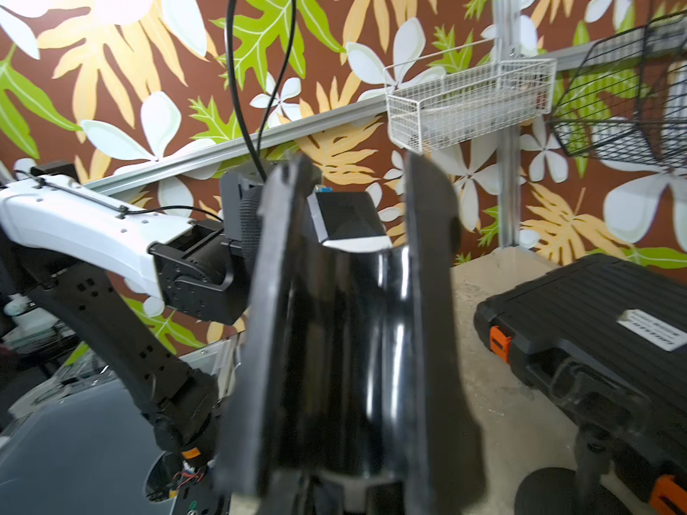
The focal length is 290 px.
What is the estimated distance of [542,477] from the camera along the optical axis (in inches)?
12.63

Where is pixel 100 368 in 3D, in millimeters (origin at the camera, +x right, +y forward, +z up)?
(-643, 781, -276)

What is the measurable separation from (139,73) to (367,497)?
685 mm

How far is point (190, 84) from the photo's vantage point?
0.54 metres

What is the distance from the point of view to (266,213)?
0.204 feet

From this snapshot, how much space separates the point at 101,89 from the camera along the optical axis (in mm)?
520

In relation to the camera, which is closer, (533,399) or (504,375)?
(533,399)

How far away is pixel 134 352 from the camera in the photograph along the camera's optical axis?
0.39 meters

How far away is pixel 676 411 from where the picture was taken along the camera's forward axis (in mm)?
284

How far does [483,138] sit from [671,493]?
25.41 inches

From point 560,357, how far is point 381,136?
0.51 meters

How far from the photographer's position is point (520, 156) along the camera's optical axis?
692 millimetres

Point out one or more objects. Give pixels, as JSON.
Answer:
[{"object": "glossy black microphone clip", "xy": [349, 340]}]

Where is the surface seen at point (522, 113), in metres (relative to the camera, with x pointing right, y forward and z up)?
(0.328, 0.519, 0.245)

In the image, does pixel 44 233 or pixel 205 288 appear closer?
pixel 205 288

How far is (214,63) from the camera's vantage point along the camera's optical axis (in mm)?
535

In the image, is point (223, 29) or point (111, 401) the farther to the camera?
point (111, 401)

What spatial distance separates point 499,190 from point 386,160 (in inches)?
12.90
